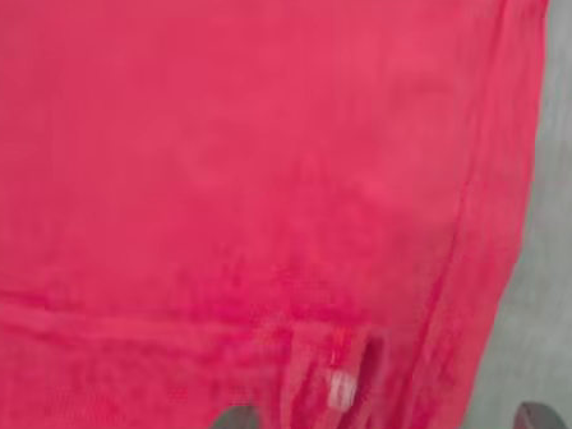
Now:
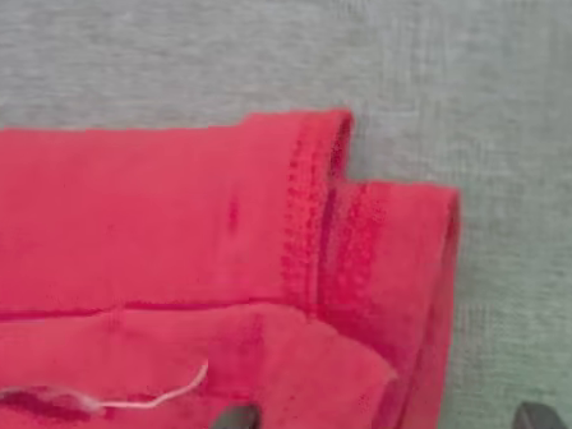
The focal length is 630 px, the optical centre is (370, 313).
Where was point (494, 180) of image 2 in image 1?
[531, 242]
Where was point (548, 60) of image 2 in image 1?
out of view
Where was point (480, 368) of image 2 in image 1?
[497, 383]
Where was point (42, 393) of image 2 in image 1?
[150, 343]
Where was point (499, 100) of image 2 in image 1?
[545, 180]
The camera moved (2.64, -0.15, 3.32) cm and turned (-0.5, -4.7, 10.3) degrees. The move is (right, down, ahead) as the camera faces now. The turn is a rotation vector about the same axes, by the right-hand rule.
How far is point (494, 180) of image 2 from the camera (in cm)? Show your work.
In image 1: (531, 242)
Lens distortion: small
Without the rotation = (531, 242) rotated by (0.5, 4.7, -10.3) degrees = (571, 202)
Shift in x = 571 − 494 = 77 px
Pixels from centre = 571 − 370 = 201 px
Depth = (focal length × move right − pixels from centre × move ahead) / shift = (630 × 2.64 − 201 × 3.32) / 77 = (1663.2 − 667.32) / 77 = 995.88 / 77 = 12.9 cm
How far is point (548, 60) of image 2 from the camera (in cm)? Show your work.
In image 1: out of view, so can't triangulate
Depth ≈ 13.3 cm
